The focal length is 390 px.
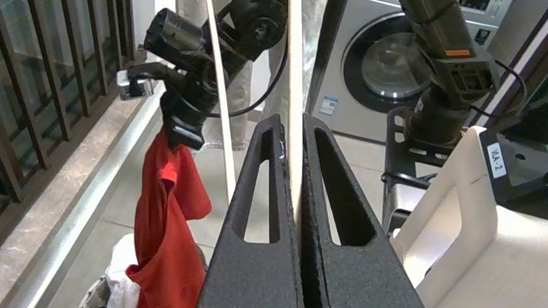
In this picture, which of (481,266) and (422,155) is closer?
(481,266)

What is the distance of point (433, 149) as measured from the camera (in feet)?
2.314

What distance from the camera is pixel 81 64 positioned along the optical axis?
1285 millimetres

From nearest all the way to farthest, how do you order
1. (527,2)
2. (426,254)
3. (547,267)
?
(547,267), (426,254), (527,2)

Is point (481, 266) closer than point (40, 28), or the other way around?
point (481, 266)

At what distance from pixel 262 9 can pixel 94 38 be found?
1120 millimetres

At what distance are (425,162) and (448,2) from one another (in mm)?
282

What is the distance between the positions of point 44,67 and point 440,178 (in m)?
1.122

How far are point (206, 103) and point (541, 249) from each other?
416mm

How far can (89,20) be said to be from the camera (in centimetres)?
133.0

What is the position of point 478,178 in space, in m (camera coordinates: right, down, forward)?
(0.183, 0.022, 0.361)

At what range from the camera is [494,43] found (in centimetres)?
164.2

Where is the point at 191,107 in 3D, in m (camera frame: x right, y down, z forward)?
(-0.119, -0.067, 0.557)

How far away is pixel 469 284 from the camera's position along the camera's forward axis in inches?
13.87

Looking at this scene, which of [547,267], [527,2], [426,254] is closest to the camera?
[547,267]

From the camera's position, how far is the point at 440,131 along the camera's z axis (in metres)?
0.691

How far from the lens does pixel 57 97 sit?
1176 millimetres

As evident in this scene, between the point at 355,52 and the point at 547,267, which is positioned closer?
the point at 547,267

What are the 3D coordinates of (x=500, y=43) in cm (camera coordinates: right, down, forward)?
(92.2, -45.0, 162.3)

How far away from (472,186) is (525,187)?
0.196 ft

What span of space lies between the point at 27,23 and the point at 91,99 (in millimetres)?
423

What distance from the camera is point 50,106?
1.183 metres

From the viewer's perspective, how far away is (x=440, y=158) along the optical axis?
703 mm
